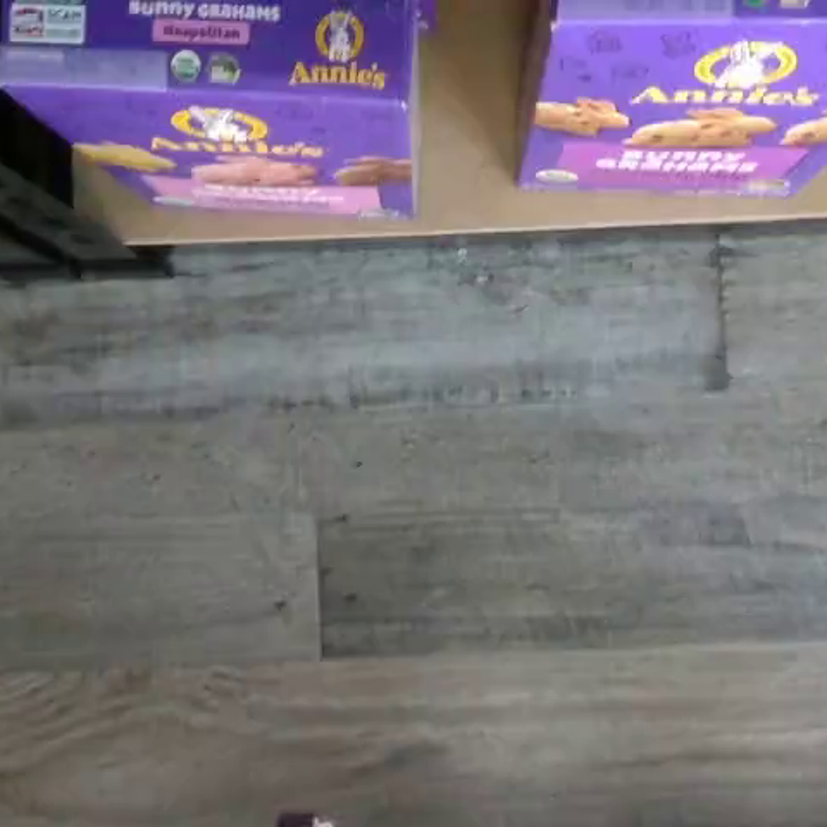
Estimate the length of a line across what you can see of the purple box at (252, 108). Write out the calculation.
Real size ≈ 13.8 cm
Endpoints: (26, 108), (416, 108)
Apparent size = 416 − 26 = 390 px
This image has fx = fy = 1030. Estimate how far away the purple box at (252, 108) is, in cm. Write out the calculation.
Distance = focal length × real size ÷ apparent size = 1030 × 13.8 ÷ 390 = 36.4 cm
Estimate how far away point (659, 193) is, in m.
0.529
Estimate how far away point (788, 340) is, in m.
0.597
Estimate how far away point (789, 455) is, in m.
0.594
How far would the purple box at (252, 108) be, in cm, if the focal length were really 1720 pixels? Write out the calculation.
Distance = focal length × real size ÷ apparent size = 1720 × 13.8 ÷ 390 = 60.9 cm
